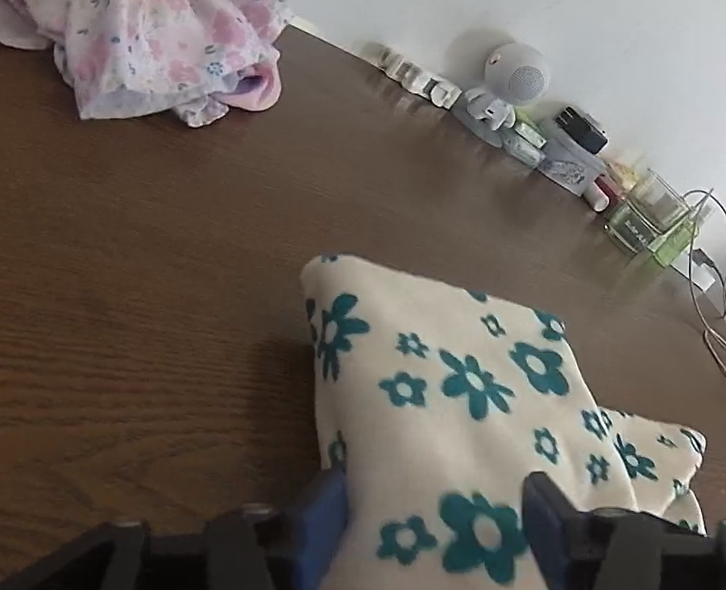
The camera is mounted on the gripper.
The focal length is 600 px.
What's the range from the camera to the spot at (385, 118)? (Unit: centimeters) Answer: 55.8 cm.
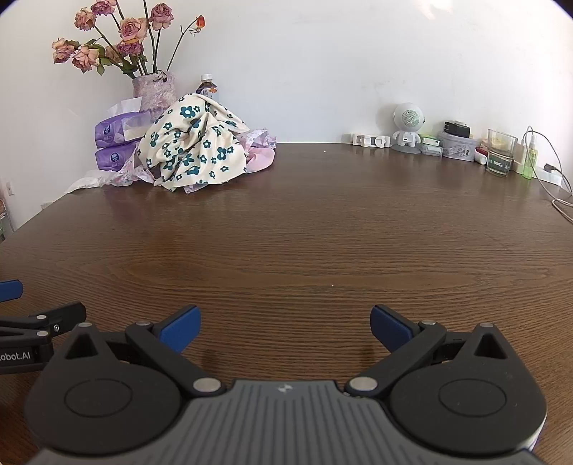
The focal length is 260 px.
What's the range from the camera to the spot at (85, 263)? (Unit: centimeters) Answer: 23.7 cm.
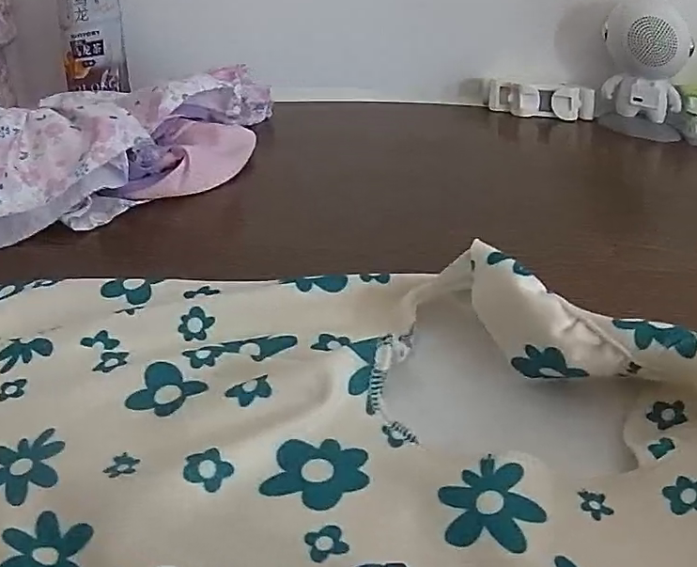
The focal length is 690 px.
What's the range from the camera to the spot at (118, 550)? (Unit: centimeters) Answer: 17.2 cm.
